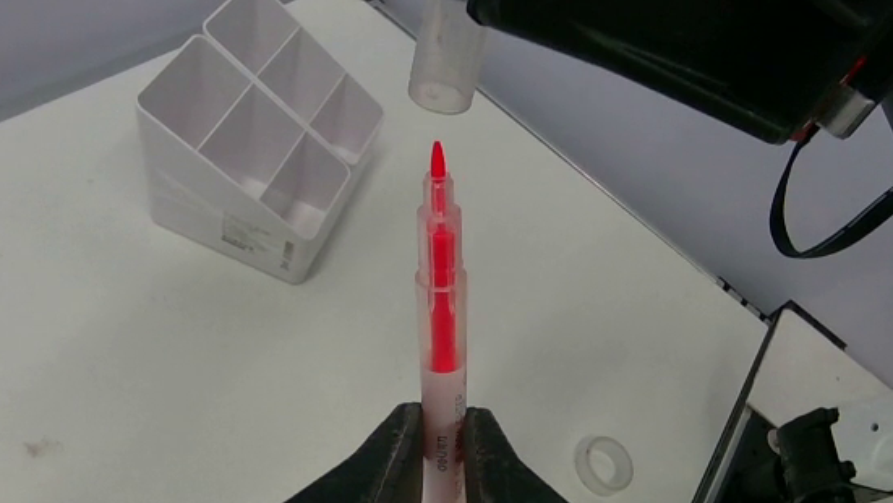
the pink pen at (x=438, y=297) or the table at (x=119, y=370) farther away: The table
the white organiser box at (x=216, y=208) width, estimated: 17 centimetres
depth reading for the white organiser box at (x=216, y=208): 51 centimetres
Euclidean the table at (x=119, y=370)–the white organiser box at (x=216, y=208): 15 centimetres
